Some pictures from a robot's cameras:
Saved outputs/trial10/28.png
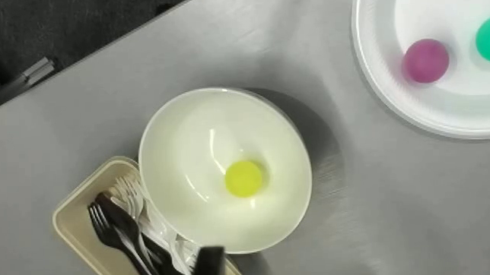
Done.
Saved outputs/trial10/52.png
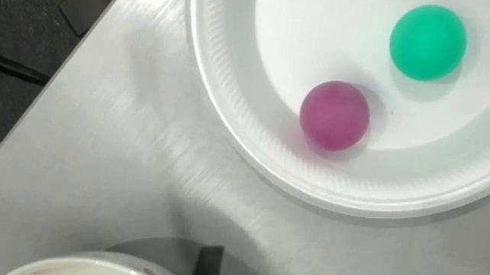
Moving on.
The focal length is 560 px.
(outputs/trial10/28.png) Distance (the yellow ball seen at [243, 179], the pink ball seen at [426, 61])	214mm.
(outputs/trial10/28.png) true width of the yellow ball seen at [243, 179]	42mm.
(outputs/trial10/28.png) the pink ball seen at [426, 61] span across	40mm.
